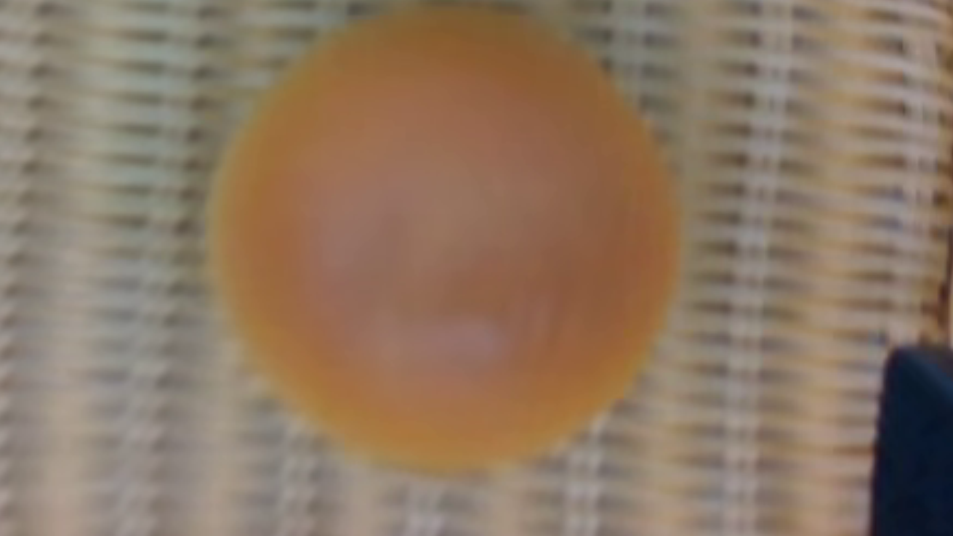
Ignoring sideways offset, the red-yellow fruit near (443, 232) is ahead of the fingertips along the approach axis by 5cm.
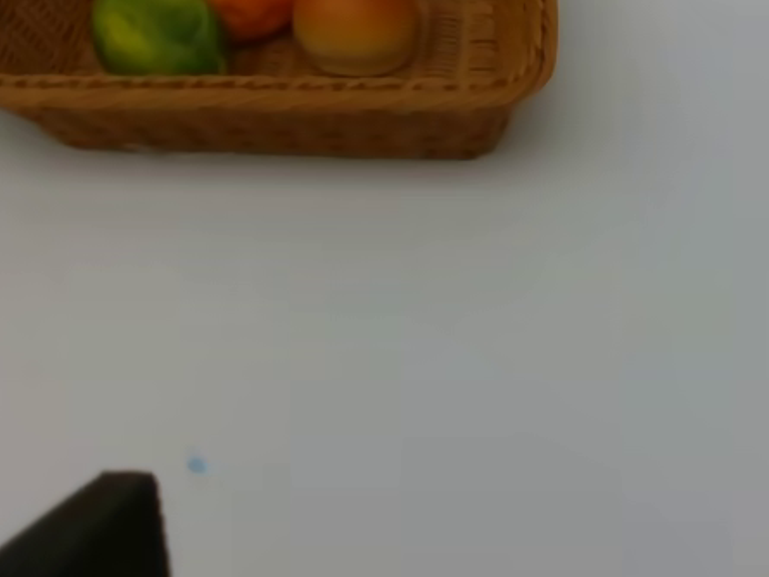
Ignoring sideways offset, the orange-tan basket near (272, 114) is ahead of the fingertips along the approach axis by 39cm.
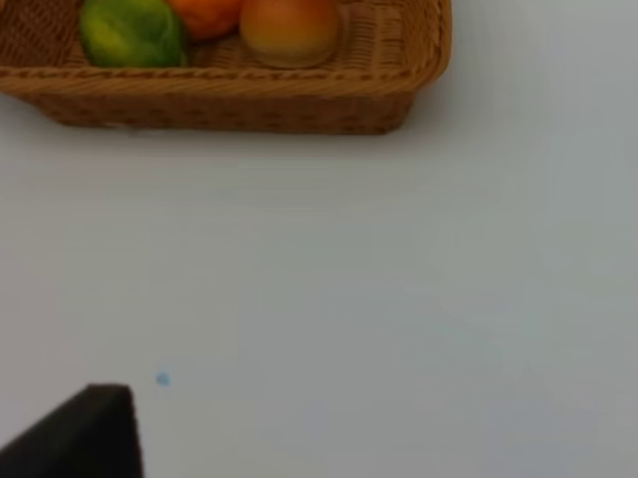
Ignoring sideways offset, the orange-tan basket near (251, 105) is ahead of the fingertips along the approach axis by 40cm.
